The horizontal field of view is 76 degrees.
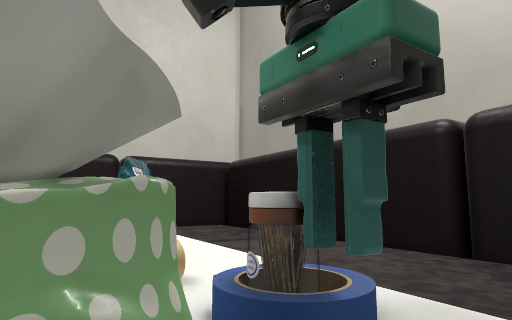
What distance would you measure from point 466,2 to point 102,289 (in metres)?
1.491

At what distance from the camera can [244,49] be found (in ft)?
8.392

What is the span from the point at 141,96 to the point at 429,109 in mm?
1354

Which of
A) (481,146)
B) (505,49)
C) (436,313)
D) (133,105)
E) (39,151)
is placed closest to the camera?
(39,151)

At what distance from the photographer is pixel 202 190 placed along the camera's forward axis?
209.7cm

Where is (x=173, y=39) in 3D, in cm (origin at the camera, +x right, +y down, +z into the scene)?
(-58.1, -84.9, 232.5)

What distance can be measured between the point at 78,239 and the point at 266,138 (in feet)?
7.020

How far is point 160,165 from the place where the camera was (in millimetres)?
1969

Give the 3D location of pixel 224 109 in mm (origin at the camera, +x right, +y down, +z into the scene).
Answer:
(-238, -381, 2491)

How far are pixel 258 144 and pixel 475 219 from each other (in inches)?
60.23

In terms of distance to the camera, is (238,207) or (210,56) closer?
(238,207)

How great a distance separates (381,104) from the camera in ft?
0.614

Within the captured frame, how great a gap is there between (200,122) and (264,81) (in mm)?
2185

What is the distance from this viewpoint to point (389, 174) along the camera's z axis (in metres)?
1.144

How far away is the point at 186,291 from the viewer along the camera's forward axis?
0.291m

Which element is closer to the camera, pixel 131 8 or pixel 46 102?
pixel 46 102

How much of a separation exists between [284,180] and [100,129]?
5.001ft

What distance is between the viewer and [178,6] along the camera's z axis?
2.372 metres

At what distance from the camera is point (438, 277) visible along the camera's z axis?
0.666 m

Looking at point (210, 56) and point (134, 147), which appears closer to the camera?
point (134, 147)

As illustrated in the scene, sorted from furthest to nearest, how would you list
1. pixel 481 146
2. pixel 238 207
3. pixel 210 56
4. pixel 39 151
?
pixel 210 56 → pixel 238 207 → pixel 481 146 → pixel 39 151

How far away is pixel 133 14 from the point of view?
7.182ft

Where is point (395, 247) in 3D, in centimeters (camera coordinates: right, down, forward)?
(46.8, 29.4, 110.7)
